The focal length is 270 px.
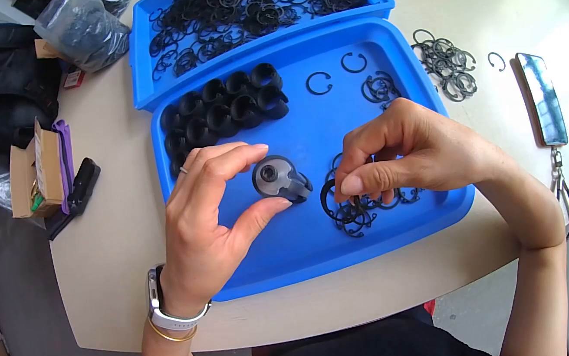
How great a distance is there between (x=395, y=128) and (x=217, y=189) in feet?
0.41

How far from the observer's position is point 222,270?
189mm

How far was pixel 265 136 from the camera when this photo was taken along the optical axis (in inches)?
14.08

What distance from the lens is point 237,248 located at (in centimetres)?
19.4

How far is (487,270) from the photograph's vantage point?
26.9 cm

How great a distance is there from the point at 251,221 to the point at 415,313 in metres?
0.38

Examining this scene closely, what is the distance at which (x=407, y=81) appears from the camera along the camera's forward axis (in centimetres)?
31.5

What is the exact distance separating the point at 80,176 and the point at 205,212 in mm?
420

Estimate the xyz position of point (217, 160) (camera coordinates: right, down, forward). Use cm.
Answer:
(-4.3, -1.1, 16.5)

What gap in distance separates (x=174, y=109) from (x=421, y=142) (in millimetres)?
325

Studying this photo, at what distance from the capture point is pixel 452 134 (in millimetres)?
153

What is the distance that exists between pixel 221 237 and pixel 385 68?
0.31 metres

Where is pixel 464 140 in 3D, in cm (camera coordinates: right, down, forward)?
(12.3, -2.7, 15.1)

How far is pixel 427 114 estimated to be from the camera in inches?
6.24

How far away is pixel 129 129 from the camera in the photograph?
409 millimetres

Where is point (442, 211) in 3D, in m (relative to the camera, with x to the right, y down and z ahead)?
(0.195, 0.039, 0.285)

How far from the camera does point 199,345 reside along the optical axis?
1.084 ft

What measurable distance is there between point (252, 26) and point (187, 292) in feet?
1.27
